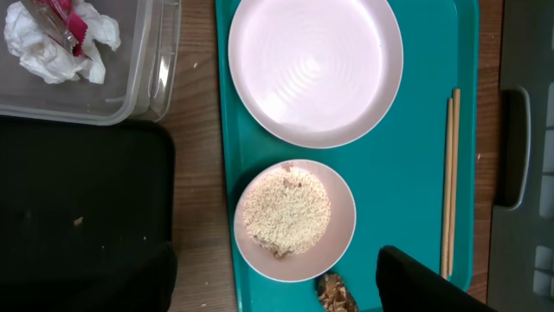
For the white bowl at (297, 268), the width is 0.119 meters.
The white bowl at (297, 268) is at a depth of 0.289 meters.
